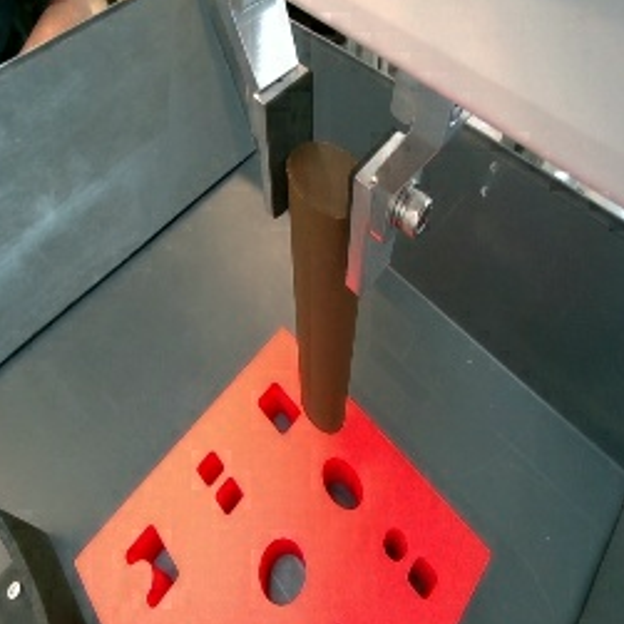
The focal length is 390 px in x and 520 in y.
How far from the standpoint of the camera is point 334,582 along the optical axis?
0.286 metres

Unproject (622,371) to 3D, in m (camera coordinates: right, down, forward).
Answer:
(0.258, 0.037, 0.325)

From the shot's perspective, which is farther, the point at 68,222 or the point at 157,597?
the point at 68,222

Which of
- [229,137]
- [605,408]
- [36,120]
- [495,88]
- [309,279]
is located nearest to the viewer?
[495,88]

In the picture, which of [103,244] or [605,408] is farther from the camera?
[103,244]

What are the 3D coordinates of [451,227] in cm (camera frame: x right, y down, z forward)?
(13.6, -6.2, 38.1)

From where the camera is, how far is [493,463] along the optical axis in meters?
0.371

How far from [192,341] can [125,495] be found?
5.39 inches

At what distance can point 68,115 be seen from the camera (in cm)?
45.8

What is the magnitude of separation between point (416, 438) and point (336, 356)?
224mm

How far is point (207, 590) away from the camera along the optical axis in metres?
0.285

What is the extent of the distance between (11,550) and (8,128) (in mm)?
345

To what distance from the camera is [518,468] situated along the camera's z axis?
36.9cm

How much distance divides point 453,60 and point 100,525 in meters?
0.406

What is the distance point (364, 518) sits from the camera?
1.004ft

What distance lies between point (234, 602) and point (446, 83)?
0.296 meters

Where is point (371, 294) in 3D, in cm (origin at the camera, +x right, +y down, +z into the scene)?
(7.1, -1.5, 46.2)

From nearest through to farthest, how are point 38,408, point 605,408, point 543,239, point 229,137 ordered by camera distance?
point 543,239 → point 605,408 → point 38,408 → point 229,137

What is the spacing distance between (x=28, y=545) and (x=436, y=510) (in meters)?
0.329

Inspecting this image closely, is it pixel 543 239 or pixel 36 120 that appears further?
pixel 36 120

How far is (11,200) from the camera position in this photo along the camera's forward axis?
432 millimetres

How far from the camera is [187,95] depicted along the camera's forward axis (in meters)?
0.529

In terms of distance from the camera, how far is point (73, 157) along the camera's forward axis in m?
0.463
